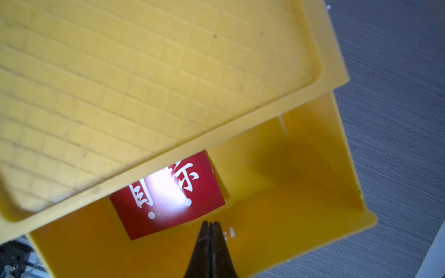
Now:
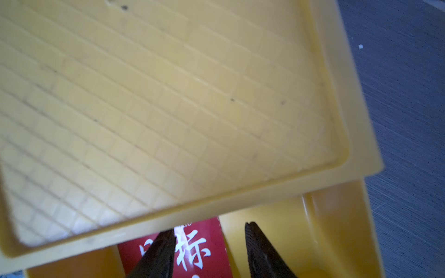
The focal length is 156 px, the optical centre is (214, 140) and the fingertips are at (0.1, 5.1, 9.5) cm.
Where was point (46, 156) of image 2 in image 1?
[33, 119]
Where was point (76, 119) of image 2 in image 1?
[58, 76]
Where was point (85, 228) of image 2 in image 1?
[88, 182]
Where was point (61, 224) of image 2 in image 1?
[63, 183]
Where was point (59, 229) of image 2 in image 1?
[62, 189]
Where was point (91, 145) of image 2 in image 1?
[79, 100]
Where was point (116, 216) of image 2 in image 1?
[118, 165]
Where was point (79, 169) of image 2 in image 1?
[71, 126]
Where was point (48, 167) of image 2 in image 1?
[37, 129]
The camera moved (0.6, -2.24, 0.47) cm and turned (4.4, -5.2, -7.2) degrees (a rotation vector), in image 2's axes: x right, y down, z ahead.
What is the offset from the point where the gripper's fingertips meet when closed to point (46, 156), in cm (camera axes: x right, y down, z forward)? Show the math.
Match in image 1: (33, 119)
Lens distortion: small
Without the rotation = (33, 119) rotated by (-4.4, 5.2, 7.2) degrees = (68, 113)
Disparity in y = 113 − 156 = -43 px
Pixels from centre = 113 − 140 = -27 px
Depth = (focal length × move down − pixels from centre × move ahead) ÷ disparity = (156 × (-2.24) − (-27) × 0.47) ÷ (-43) = (-349.44 − (-12.69)) ÷ (-43) = -336.75 ÷ (-43) = 7.8 cm
Right of the camera = (x − centre x) × depth ÷ focal length = (46 − 214) × 7.8 ÷ 156 = -8.4 cm
Down from the camera = (y − centre y) × depth ÷ focal length = (156 − 140) × 7.8 ÷ 156 = 0.8 cm
Offset = (right, down, depth) − fingertips = (-8.4, 0.8, 7.8) − (0.1, 5.1, 9.5) = (-8.5, -4.3, -1.7) cm
Is that point where the fingertips would close? no
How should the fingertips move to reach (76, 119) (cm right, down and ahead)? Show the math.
Match in image 1: (58, 76)
Lens distortion: small
Without the rotation = (58, 76) rotated by (-4.4, 5.2, 7.2) degrees = (95, 78)
Disparity in y = 78 − 119 = -41 px
Pixels from centre = 78 − 140 = -62 px
Depth = (focal length × move down − pixels from centre × move ahead) ÷ disparity = (156 × (-2.24) − (-62) × 0.47) ÷ (-41) = (-349.44 − (-29.14)) ÷ (-41) = -320.3 ÷ (-41) = 7.8 cm
Right of the camera = (x − centre x) × depth ÷ focal length = (76 − 214) × 7.8 ÷ 156 = -6.9 cm
Down from the camera = (y − centre y) × depth ÷ focal length = (119 − 140) × 7.8 ÷ 156 = -1.0 cm
Offset = (right, down, depth) − fingertips = (-6.9, -1.0, 7.8) − (0.1, 5.1, 9.5) = (-7.0, -6.1, -1.7) cm
Is that point where the fingertips would close? no
